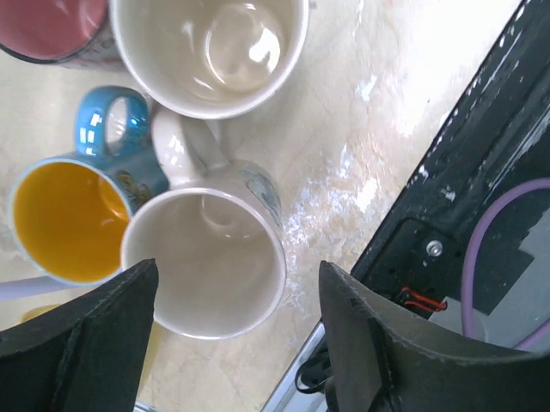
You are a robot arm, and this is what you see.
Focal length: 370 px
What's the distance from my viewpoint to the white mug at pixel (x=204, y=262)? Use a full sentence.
The depth of the white mug at pixel (x=204, y=262) is 0.278 m.
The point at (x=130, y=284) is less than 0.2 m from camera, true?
yes
